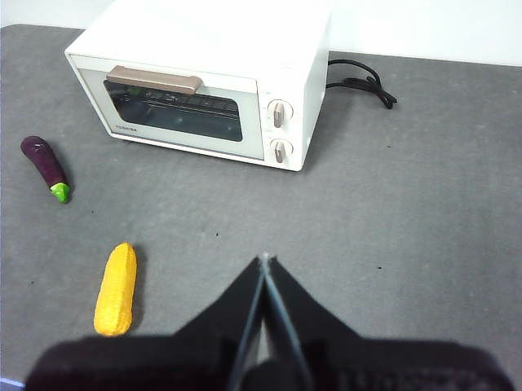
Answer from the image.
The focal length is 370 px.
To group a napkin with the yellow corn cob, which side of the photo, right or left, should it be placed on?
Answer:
left
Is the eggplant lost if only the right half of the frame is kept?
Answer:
yes
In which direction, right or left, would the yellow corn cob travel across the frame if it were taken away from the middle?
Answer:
left
